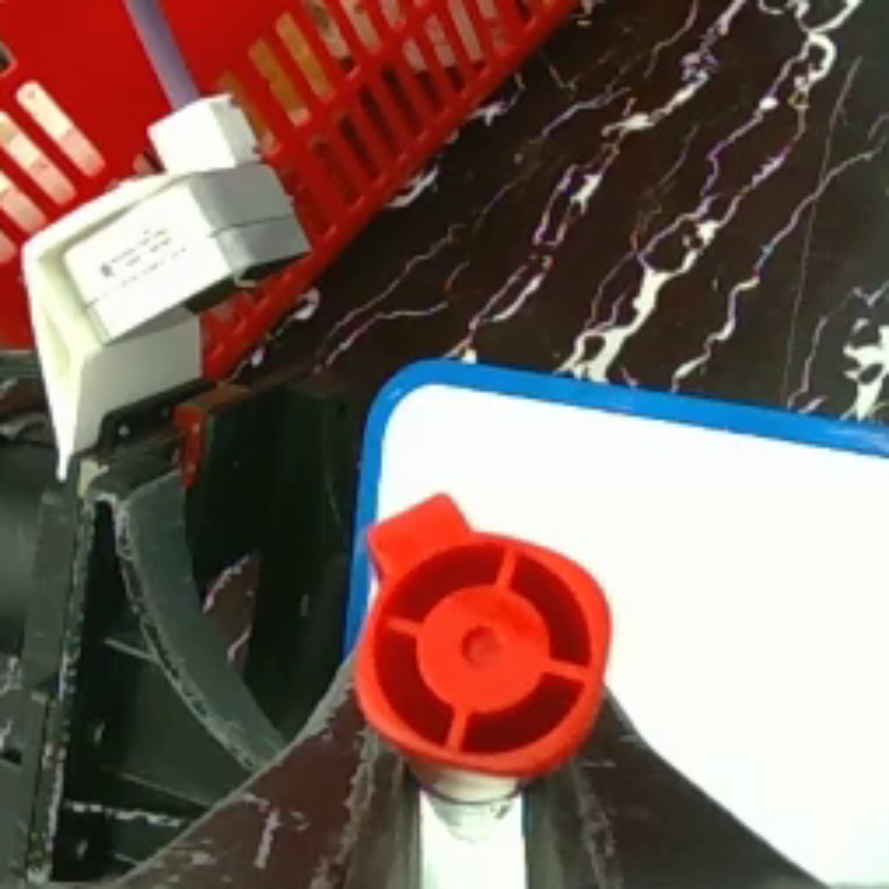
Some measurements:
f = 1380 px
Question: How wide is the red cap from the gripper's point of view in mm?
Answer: 17 mm.

